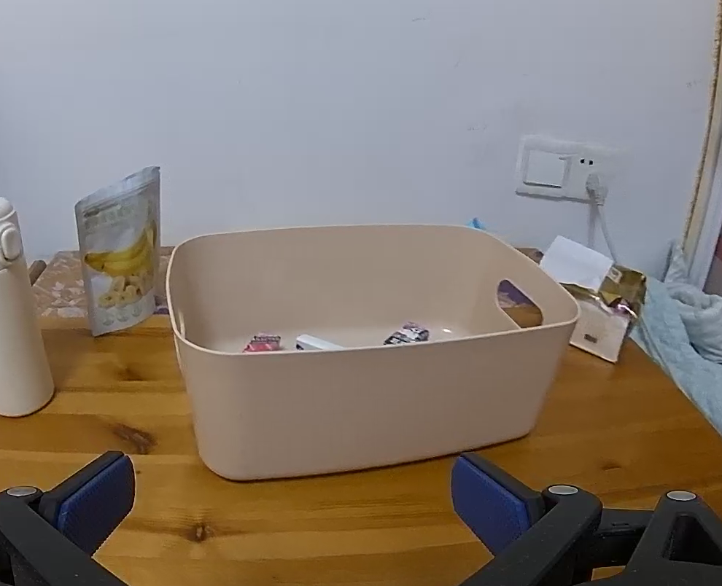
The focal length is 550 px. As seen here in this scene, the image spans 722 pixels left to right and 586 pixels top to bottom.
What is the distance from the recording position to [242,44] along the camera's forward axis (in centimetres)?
63.7

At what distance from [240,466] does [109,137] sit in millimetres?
516

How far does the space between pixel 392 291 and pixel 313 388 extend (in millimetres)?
236

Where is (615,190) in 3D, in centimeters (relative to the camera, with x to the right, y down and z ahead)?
(43.0, -17.5, 83.3)

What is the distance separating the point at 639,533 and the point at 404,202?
2.336ft

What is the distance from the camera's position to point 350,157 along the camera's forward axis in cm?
73.4

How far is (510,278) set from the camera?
48.9 centimetres

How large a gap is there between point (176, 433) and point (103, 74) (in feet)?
1.612

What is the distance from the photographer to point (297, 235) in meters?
0.488

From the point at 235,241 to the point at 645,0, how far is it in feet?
2.459

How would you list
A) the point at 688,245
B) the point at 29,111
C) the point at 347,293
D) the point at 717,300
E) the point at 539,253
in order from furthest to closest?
the point at 688,245 > the point at 539,253 > the point at 717,300 > the point at 29,111 > the point at 347,293

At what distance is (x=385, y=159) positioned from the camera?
29.28 inches

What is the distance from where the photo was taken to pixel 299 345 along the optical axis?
0.516 metres

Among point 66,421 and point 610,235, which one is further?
point 610,235

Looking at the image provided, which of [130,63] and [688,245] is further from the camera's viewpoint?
[688,245]

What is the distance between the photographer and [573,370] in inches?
20.98

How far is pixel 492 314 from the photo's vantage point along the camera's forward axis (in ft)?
1.684

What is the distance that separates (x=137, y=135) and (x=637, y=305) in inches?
25.72

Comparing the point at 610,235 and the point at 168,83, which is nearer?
the point at 168,83

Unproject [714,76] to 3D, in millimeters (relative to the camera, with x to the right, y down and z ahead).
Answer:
(644, -393, 769)

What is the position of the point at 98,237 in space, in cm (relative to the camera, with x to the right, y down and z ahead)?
(-24.9, -5.6, 47.5)

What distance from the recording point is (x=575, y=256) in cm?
63.3

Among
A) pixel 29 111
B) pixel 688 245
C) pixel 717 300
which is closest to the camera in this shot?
pixel 29 111
